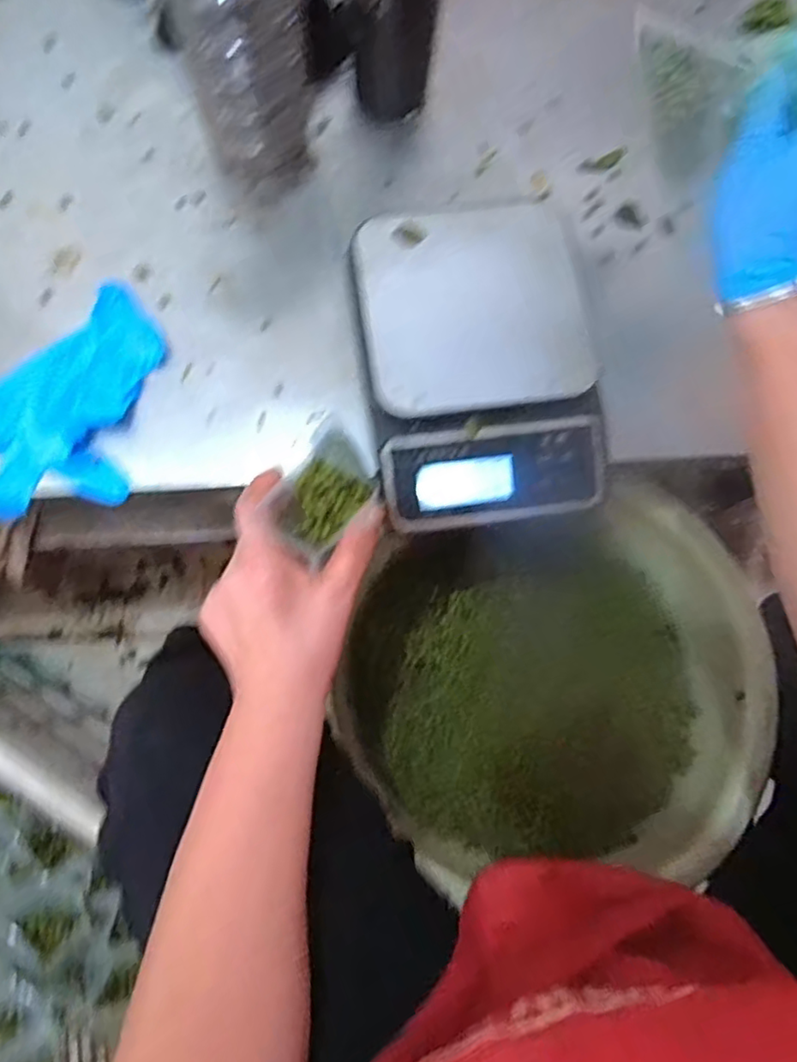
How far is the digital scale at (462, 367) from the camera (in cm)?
41.9
